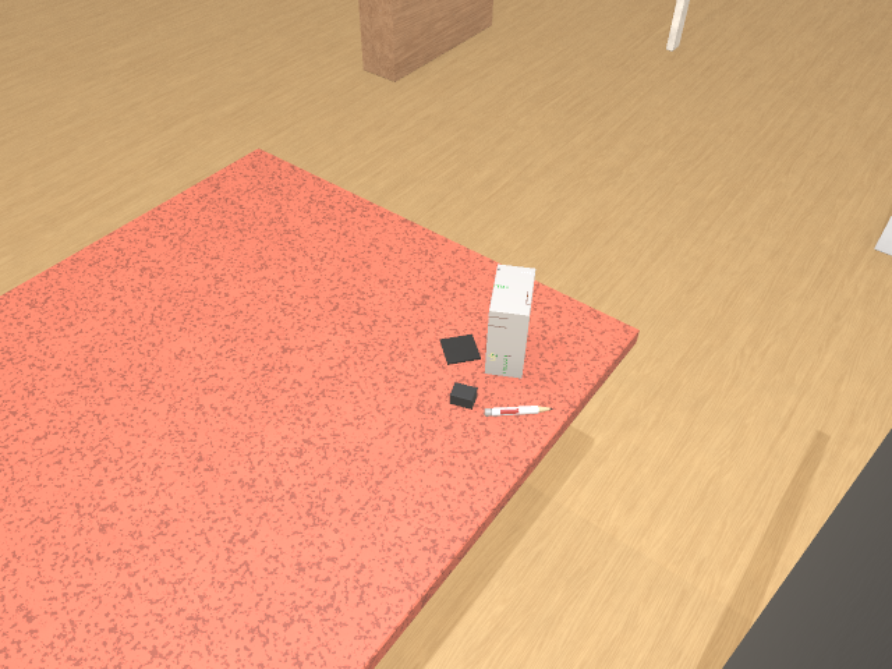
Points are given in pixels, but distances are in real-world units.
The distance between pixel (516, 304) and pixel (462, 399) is 0.139 m.
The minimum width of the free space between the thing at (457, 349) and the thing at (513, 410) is 0.089 m.
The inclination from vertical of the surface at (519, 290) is 90 deg.
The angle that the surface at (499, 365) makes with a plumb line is 0 deg.
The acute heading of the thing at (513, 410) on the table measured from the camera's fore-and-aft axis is 85 deg.
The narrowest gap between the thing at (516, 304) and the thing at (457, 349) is 0.008 m.
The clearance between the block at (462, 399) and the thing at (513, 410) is 0.016 m.
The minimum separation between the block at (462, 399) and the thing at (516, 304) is 0.042 m.
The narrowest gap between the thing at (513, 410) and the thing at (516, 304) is 0.052 m.
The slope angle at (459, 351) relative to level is 0 deg.
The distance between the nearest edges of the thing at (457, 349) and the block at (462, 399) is 0.047 m.
